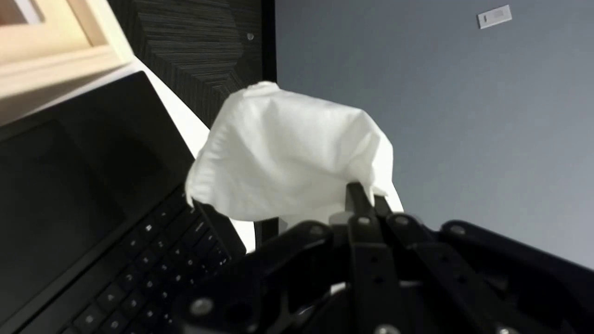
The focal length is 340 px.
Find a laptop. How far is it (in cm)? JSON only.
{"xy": [110, 246], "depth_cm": 26.3}
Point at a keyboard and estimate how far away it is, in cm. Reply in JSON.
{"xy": [170, 251], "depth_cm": 30.7}
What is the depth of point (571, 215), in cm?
123.0
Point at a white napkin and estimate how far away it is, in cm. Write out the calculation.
Pixel: (295, 144)
Endpoints: (208, 137), (396, 194)
Apparent span = √((396 - 208)² + (194 - 137)²) = 196 px
Physical span ≈ 9.7 cm
Distance = focal length · physical span / apparent span = 340 · 9.7 / 196 = 16.8 cm
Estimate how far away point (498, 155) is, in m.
1.33
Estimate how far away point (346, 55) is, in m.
1.61
